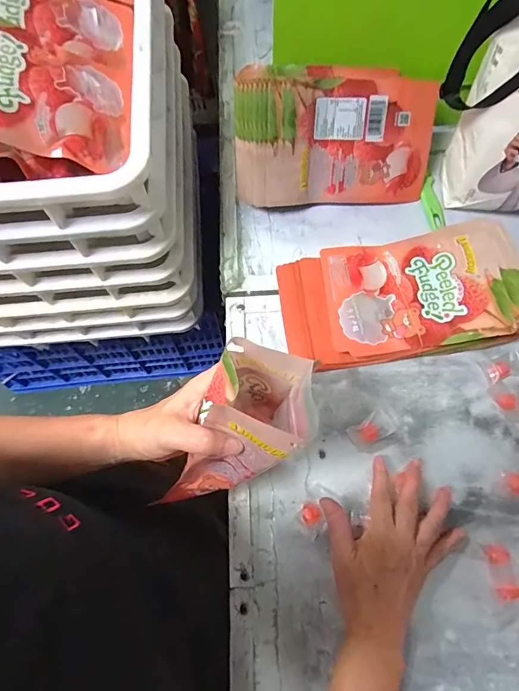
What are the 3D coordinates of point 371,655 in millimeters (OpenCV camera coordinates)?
(100, 279, 380)

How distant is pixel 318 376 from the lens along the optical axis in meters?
0.55

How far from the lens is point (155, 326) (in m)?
0.76

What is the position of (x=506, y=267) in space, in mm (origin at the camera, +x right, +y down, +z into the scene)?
(309, -97, 528)

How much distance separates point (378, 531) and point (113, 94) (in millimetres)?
569

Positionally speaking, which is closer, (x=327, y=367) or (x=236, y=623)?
(x=236, y=623)

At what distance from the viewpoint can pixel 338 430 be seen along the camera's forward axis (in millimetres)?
523

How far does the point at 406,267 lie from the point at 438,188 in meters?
0.18

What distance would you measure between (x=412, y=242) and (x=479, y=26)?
241mm

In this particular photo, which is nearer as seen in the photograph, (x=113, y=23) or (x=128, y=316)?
(x=113, y=23)

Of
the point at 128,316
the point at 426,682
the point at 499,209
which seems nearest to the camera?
the point at 426,682

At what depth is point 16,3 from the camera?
1.495 feet

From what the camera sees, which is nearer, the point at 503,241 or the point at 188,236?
the point at 503,241

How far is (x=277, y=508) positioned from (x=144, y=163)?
1.335 ft

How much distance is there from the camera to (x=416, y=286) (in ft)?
1.81

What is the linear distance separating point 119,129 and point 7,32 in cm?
13.6

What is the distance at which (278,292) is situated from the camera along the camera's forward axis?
1.932 feet

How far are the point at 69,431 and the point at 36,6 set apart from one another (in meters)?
0.47

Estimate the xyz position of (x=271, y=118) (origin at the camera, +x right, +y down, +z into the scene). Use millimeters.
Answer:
(15, -292, 541)

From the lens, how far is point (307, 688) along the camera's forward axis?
426 mm

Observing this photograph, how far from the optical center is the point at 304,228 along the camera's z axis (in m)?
0.63

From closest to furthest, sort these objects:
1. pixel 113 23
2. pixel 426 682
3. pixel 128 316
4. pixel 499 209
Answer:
pixel 426 682, pixel 113 23, pixel 499 209, pixel 128 316

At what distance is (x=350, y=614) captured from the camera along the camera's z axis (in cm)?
40.3
